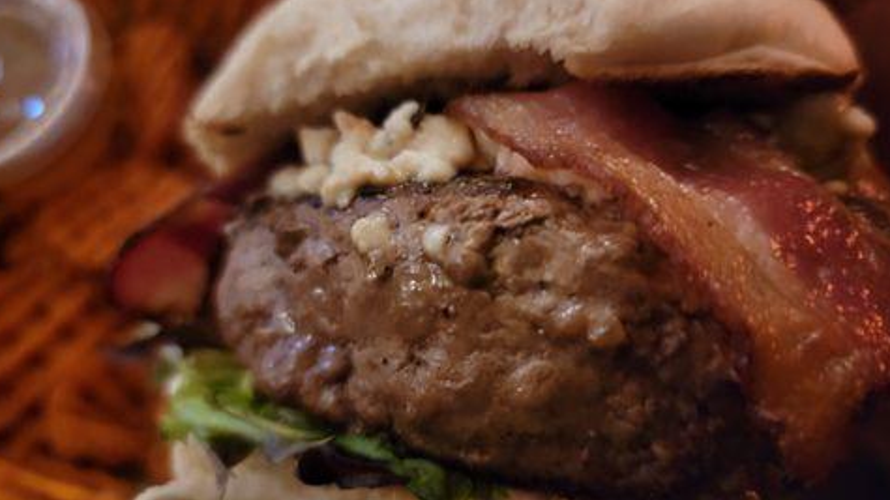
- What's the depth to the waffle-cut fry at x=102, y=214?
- 37 centimetres.
